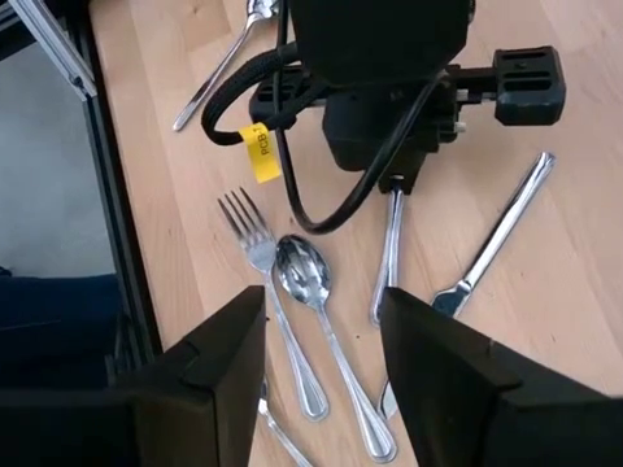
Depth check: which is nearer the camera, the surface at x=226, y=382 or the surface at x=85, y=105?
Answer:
The surface at x=226, y=382
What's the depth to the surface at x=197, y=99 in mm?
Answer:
385 millimeters
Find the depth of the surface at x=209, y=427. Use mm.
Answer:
48 millimeters
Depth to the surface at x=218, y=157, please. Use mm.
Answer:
375 millimeters
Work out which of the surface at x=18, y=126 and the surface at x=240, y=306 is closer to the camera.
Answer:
The surface at x=240, y=306
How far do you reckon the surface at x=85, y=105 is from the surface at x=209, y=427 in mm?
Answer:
449 millimeters
